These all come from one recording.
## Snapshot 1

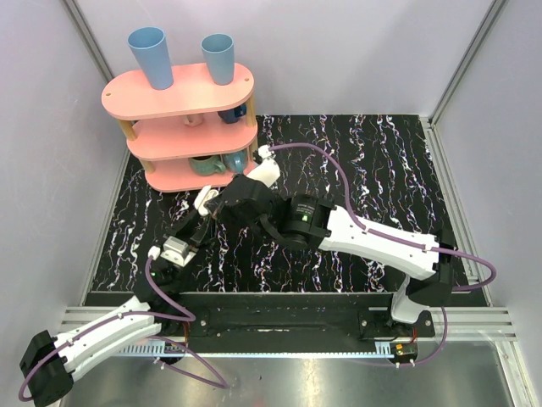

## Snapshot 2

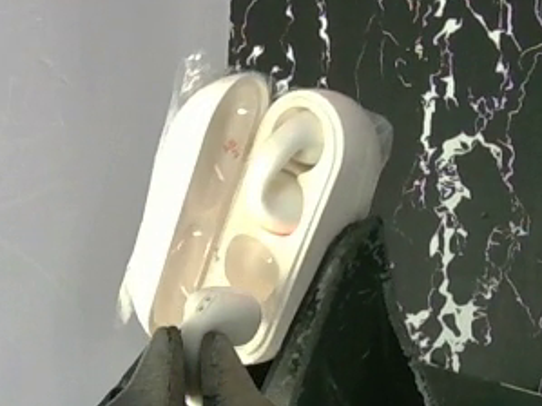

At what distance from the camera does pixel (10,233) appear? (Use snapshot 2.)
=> 57.5 centimetres
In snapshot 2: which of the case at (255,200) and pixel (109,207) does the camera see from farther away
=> Pixel (109,207)
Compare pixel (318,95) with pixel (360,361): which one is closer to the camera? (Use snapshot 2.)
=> Pixel (318,95)
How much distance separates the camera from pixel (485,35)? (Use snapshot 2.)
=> 47.3 centimetres
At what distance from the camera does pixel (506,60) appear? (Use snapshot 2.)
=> 46.1 centimetres
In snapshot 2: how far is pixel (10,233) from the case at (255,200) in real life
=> 47.1 centimetres
